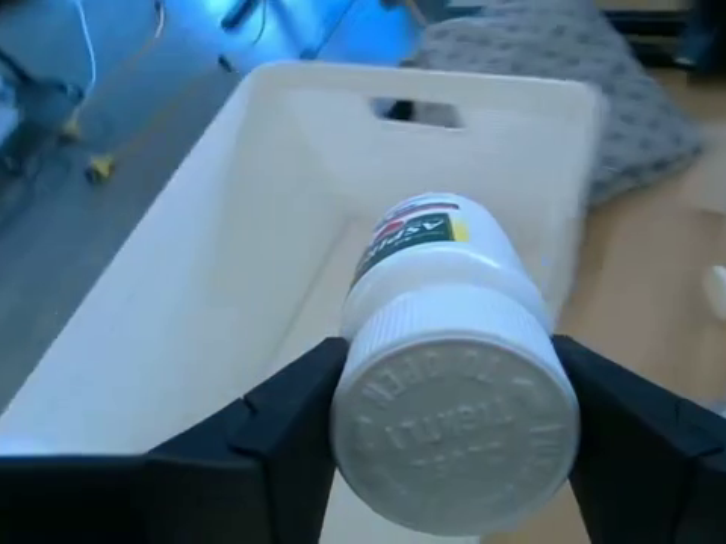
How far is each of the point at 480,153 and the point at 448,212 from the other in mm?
289

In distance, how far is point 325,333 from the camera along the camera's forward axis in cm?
53.1

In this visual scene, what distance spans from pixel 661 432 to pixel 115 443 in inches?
16.46

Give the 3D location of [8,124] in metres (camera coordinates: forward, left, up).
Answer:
(2.611, 1.793, 0.748)

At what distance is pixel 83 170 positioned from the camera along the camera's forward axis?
2425 mm

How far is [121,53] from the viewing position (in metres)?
2.905

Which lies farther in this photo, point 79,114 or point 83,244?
point 79,114

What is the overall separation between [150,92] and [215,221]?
251.3 cm

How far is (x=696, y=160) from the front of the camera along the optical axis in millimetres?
456

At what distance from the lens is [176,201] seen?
1.272 feet

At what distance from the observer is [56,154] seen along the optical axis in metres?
2.572

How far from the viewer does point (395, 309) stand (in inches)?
3.43

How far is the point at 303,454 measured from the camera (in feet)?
0.205

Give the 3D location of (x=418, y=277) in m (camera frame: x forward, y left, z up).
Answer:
(0.099, -0.011, -0.001)

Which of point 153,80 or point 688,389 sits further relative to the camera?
point 153,80

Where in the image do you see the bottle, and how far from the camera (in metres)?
(445, 355), 0.074 metres

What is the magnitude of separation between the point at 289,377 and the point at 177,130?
8.112ft

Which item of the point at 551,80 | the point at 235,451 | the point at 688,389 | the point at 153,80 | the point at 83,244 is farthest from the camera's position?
the point at 153,80
